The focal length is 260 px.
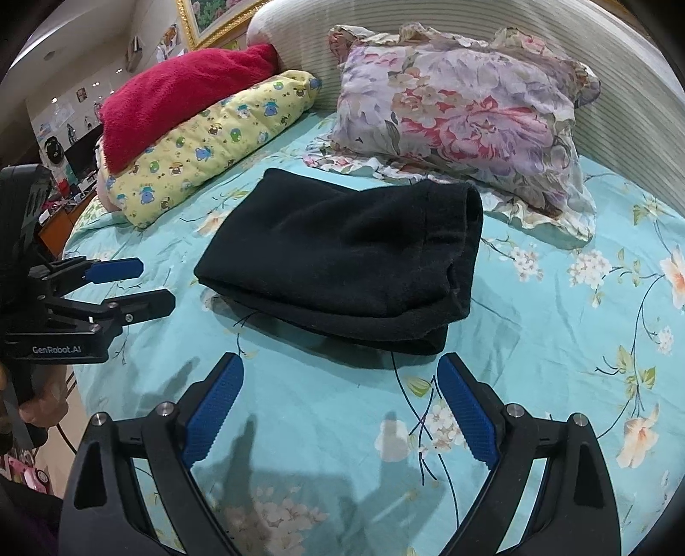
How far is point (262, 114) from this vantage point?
1.457ft

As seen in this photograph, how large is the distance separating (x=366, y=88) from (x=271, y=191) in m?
0.23

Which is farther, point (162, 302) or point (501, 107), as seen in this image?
point (501, 107)

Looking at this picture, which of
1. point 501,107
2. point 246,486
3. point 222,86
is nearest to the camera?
point 246,486

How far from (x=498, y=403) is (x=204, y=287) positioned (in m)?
0.30

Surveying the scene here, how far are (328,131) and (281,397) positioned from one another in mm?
457

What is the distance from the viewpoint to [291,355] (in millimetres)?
216

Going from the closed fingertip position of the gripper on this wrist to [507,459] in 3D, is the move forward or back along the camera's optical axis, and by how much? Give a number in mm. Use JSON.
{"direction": "back", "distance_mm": 80}

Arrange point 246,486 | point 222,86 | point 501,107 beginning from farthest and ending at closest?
point 222,86 > point 501,107 > point 246,486

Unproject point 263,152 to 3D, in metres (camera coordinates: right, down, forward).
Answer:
(-0.158, -0.271, 0.485)

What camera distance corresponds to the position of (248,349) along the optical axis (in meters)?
0.23

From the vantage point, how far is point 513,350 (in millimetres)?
177

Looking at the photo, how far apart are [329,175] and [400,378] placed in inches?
12.04

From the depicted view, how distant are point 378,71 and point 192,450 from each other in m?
0.45

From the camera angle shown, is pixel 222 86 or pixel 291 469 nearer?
pixel 291 469

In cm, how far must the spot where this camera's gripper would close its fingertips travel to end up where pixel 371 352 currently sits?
8.3

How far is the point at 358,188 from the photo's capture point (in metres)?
0.34

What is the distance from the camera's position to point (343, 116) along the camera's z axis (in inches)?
14.11

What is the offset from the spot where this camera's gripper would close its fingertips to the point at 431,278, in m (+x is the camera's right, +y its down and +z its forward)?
(0.054, -0.039, 0.023)

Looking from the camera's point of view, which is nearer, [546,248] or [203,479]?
[203,479]

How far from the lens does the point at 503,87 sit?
206 millimetres

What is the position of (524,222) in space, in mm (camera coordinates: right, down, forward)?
(212, -69, 243)

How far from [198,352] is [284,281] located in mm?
124

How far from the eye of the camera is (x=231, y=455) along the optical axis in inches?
6.45

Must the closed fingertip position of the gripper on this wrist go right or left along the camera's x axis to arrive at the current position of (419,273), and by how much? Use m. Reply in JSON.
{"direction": "right", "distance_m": 0.049}

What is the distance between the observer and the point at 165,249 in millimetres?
347

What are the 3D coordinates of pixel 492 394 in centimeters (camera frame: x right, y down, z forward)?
(5.7, 4.2, 8.0)
